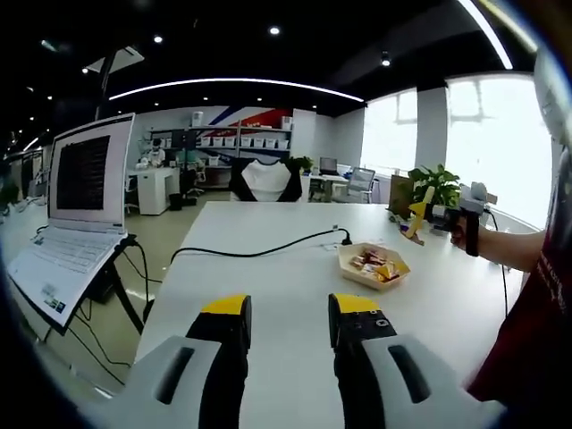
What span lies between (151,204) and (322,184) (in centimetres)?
340.6

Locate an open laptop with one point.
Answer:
(83, 180)

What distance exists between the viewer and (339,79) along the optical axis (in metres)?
2.94

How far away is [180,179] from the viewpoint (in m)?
3.47

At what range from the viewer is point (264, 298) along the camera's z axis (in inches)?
13.38

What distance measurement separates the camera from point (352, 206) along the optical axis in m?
1.21

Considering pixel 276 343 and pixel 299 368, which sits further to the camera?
pixel 276 343

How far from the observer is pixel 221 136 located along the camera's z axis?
4489mm

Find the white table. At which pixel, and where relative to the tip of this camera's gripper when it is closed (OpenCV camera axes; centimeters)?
[267,278], offset (-5.2, 10.0, 28.3)

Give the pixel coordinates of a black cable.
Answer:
(251, 255)

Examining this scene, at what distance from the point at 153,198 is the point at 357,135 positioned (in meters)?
4.53

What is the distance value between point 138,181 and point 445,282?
11.819ft

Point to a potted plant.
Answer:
(435, 183)

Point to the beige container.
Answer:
(351, 269)

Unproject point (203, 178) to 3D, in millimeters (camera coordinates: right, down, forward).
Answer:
(-2210, -851, 4297)

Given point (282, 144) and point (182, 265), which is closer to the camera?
point (182, 265)

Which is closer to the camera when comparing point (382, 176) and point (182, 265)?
point (182, 265)

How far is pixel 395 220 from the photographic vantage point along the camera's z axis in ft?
2.99

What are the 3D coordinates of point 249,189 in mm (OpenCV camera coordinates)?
(-256, -143, 1131)

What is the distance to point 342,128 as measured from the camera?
15.454 feet

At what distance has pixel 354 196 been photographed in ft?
8.99

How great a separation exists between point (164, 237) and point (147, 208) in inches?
39.31
